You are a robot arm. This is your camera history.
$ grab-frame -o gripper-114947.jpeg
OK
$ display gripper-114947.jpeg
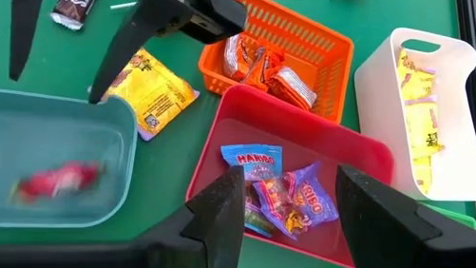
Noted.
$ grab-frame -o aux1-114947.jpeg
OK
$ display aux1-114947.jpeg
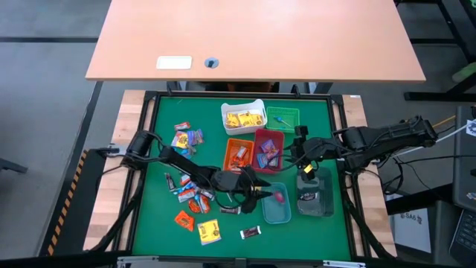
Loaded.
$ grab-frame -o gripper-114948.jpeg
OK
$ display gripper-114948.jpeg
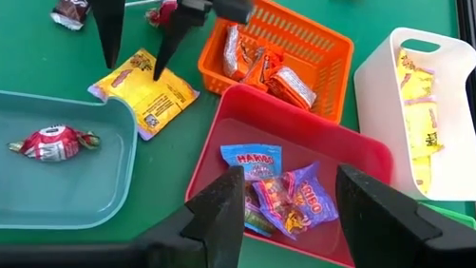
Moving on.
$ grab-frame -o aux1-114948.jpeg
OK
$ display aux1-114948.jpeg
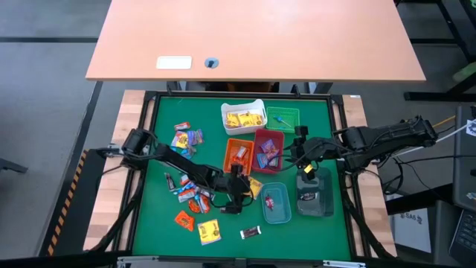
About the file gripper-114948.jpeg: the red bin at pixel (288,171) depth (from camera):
33.9 cm
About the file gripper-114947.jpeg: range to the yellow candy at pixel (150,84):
31.5 cm
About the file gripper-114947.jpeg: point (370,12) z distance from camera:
44.8 cm
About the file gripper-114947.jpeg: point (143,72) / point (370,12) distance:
34.4 cm
